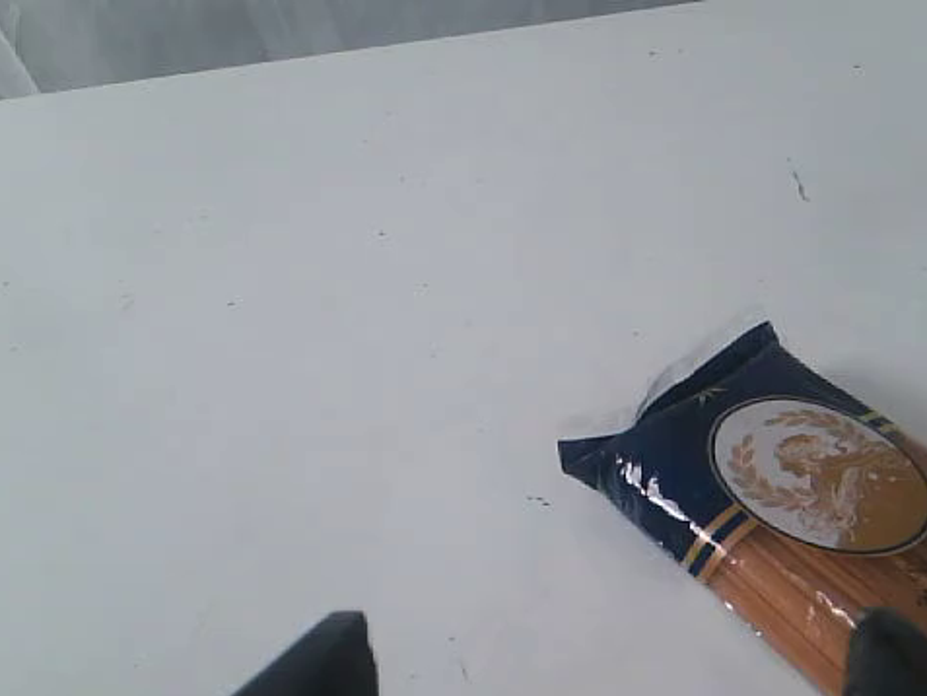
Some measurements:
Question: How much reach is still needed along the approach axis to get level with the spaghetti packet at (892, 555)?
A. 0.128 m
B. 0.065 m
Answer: A.

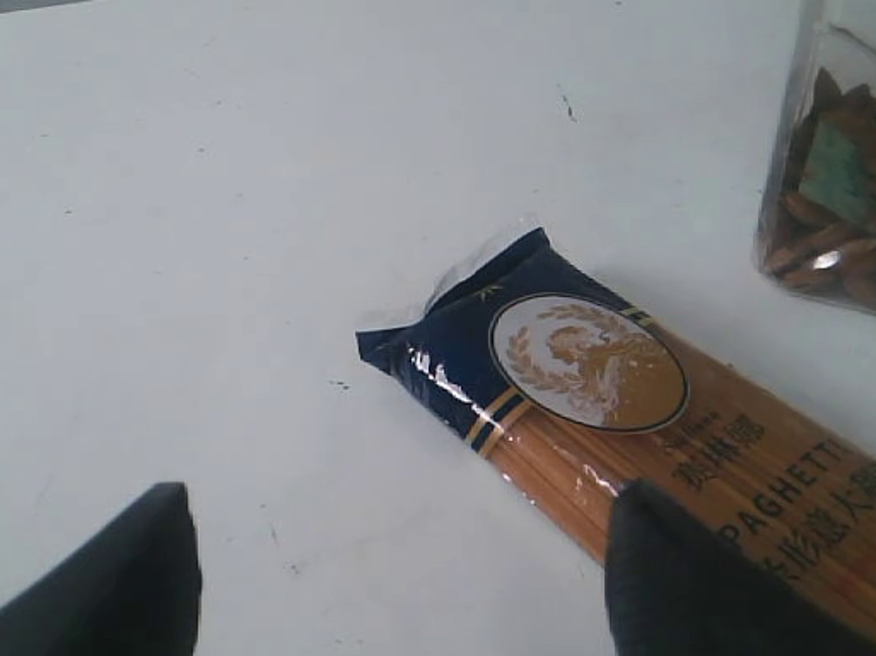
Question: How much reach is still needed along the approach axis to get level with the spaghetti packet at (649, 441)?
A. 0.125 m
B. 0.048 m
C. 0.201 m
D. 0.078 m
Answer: A.

